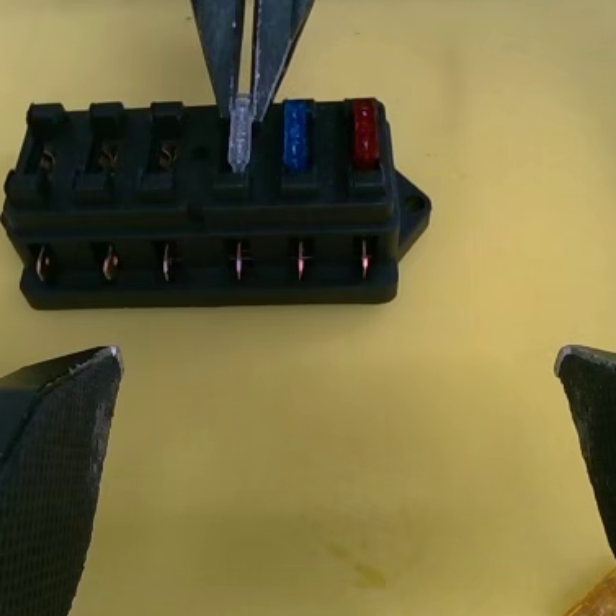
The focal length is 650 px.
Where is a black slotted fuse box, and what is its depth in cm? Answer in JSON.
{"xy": [129, 213], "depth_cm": 14.3}
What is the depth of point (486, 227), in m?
0.167
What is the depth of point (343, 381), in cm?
14.8
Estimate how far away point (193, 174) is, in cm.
14.6
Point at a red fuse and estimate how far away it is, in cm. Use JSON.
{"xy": [366, 115], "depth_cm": 14.7}
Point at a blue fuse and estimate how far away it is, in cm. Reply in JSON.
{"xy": [298, 108], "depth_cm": 14.8}
